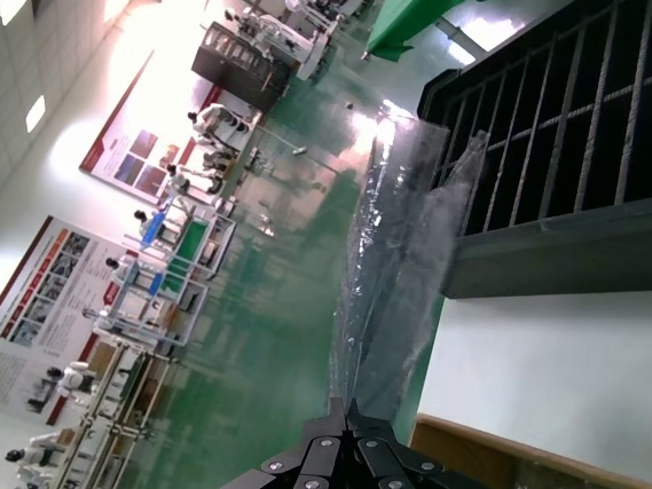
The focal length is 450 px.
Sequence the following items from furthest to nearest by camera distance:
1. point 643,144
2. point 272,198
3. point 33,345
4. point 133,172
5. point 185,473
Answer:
point 133,172
point 33,345
point 272,198
point 185,473
point 643,144

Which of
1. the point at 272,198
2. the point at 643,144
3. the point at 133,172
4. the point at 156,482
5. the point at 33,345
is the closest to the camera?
the point at 643,144

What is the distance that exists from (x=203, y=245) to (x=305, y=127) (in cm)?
221.7

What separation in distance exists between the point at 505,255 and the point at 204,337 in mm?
5528

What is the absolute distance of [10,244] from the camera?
21.568 ft

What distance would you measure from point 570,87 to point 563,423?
36.5 cm

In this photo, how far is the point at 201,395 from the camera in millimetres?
4667

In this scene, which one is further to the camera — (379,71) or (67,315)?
(67,315)

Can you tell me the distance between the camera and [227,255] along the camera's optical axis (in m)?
6.504

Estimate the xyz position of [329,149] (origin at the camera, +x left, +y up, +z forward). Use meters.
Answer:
(-0.036, 0.953, 4.533)

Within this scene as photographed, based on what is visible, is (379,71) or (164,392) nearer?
(379,71)

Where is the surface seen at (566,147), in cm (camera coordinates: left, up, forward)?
(-25.8, 10.4, 47.8)

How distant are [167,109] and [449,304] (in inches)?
308.03

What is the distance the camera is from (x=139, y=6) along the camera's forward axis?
7720 millimetres

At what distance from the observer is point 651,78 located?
41.2cm

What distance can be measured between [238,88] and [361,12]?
2621 millimetres

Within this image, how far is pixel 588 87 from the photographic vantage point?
0.499 m

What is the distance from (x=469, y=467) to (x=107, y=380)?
20.435 ft

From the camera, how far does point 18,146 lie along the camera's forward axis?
6.578 meters

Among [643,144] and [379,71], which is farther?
[379,71]

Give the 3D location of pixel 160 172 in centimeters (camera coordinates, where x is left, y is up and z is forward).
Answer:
(271.5, 118.7, 741.1)

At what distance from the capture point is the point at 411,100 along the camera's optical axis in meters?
3.227

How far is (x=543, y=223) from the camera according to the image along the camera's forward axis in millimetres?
413
